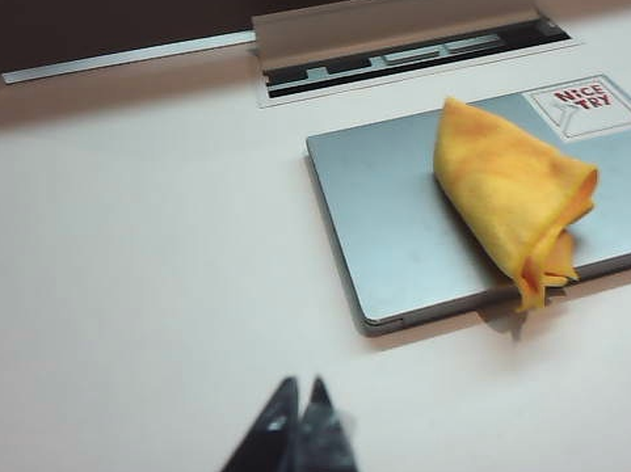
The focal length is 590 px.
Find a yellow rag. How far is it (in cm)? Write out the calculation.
Pixel: (514, 190)
Edges: (473, 106), (573, 262)
Apparent size = √((573 − 473)² + (262 − 106)²) = 185 px
True size ≈ 14.2 cm
Depth = focal length × true size / apparent size = 590 × 14.2 / 185 = 45.3 cm
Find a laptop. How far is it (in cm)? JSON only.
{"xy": [396, 227], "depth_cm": 47.6}
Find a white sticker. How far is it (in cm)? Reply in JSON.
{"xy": [583, 104], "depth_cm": 58.8}
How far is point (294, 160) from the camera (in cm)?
58.1
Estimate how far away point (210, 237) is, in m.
0.51
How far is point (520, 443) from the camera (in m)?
0.36
